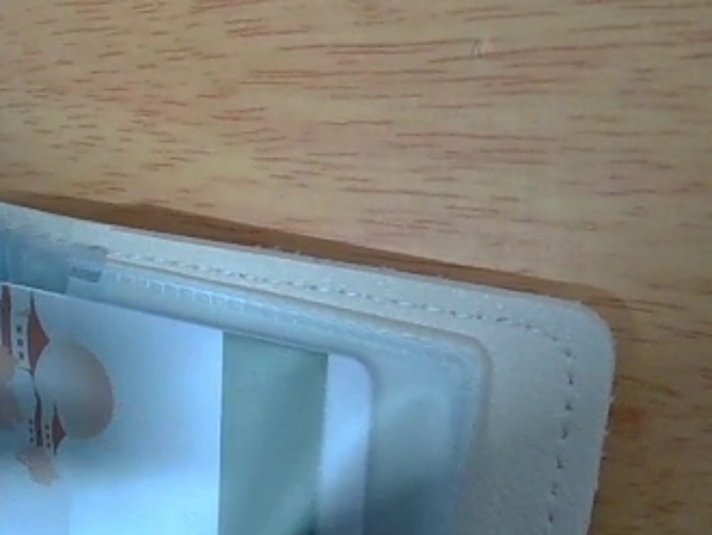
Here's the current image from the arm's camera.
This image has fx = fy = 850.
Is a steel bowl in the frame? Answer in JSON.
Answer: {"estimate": false}
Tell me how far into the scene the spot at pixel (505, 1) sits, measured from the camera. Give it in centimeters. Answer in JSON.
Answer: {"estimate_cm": 7.7}
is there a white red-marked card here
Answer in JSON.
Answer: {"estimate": true}
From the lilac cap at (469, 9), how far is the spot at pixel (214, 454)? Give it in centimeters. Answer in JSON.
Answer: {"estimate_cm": null}
